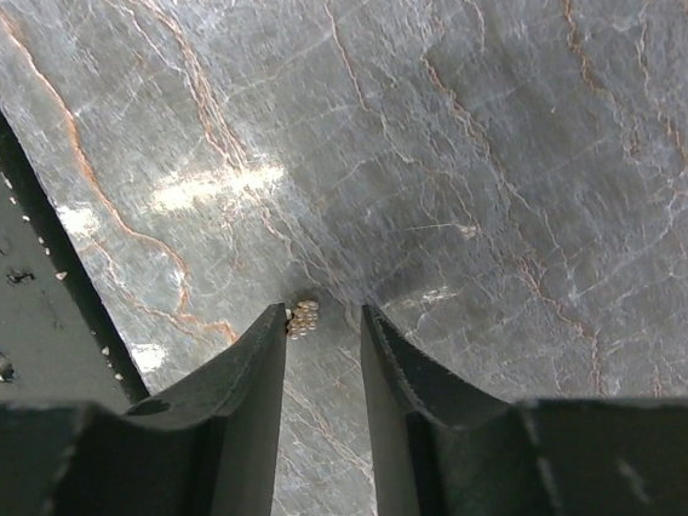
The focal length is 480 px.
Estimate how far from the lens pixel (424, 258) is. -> About 0.146 m
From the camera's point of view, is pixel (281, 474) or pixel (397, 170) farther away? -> Pixel (281, 474)
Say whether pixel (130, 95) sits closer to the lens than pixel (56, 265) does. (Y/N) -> Y
